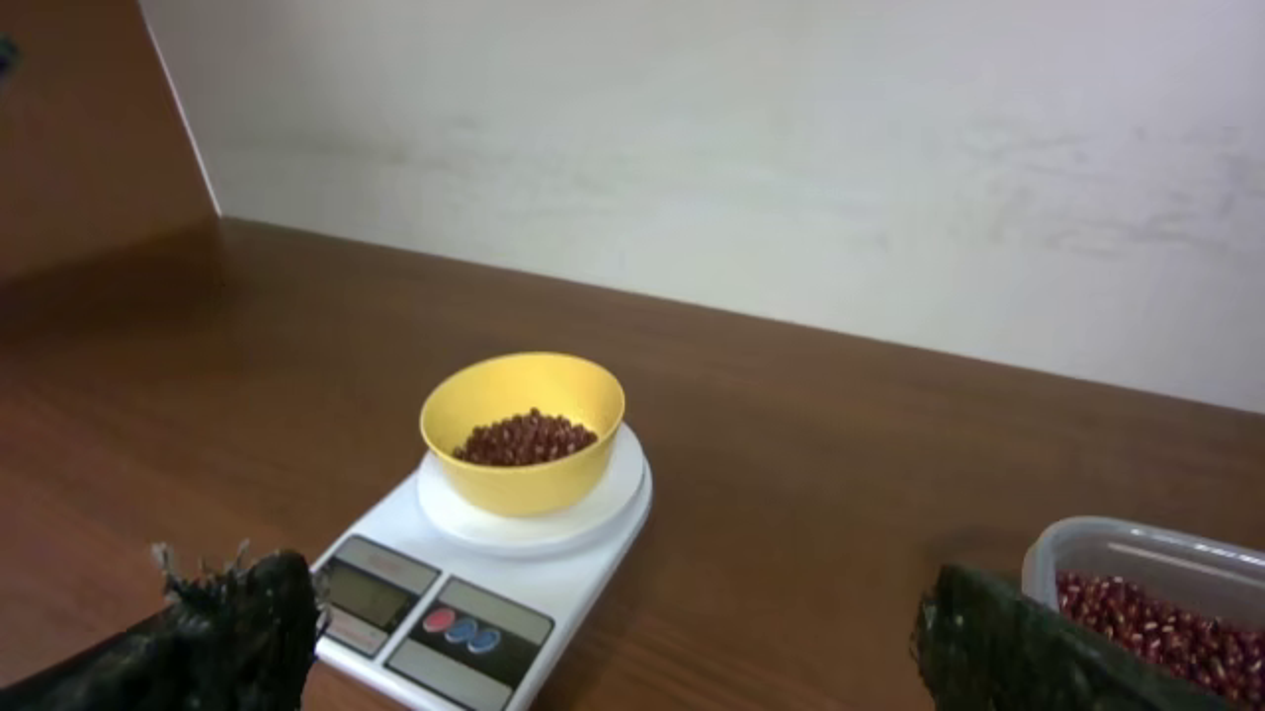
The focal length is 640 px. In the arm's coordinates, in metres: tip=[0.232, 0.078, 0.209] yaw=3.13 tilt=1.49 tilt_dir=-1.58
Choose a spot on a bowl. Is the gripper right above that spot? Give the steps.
Bowl: pixel (560, 384)
Going straight down, the gripper lands: below the image
Error right in the image ≈ -0.050 m
Error up in the image ≈ 0.304 m
Image right, in the arm's axes = (cos(yaw), sin(yaw)) = (cos(3.13), sin(3.13)) = (-1.000, 0.012)
Image up, in the arm's axes = (-sin(yaw), cos(yaw)) = (-0.012, -1.000)
Move = error right · image right + error up · image up = -0.050 · (-1.000, 0.012) + 0.304 · (-0.012, -1.000) = (0.046, -0.305) m
Goal = tip + move = (0.232, 0.078) + (0.046, -0.305) = (0.278, -0.227) m
Length of the move = √(0.046² + (-0.305)²) = 0.308 m
Lined up (within 0.02 m)? 0.308 ≥ 0.02, so no
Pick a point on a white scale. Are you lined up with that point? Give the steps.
White scale: pixel (467, 585)
Going straight down, the gripper lands: below the image
Error right in the image ≈ -0.089 m
Error up in the image ≈ 0.174 m
Image right, in the arm's axes = (cos(yaw), sin(yaw)) = (cos(3.13), sin(3.13)) = (-1.000, 0.012)
Image up, in the arm's axes = (-sin(yaw), cos(yaw)) = (-0.012, -1.000)
Move = error right · image right + error up · image up = -0.089 · (-1.000, 0.012) + 0.174 · (-0.012, -1.000) = (0.087, -0.175) m
Goal = tip + move = (0.232, 0.078) + (0.087, -0.175) = (0.319, -0.097) m
Length of the move = √(0.087² + (-0.175)²) = 0.195 m
Lined up (within 0.02 m)? 0.195 ≥ 0.02, so no
